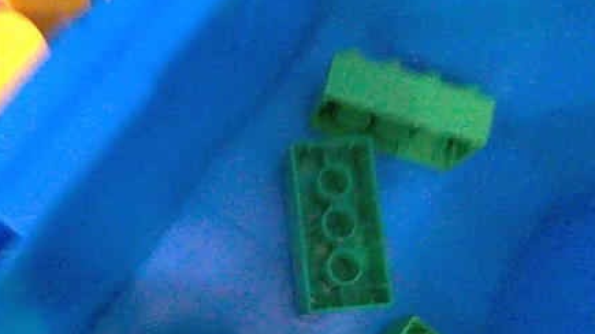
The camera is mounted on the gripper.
**Question:** how long is the thing, the green lego at (420, 119)
(Unit: millimetres) Just the number.
**Answer:** 63

**Question:** Along the viewing direction, how far away is the green lego at (420, 119) in millimetres? Just the number.
**Answer:** 198

**Question:** Let me know whether the green lego at (420, 119) exceeds 80 mm in width. (Y/N)
**Answer:** N

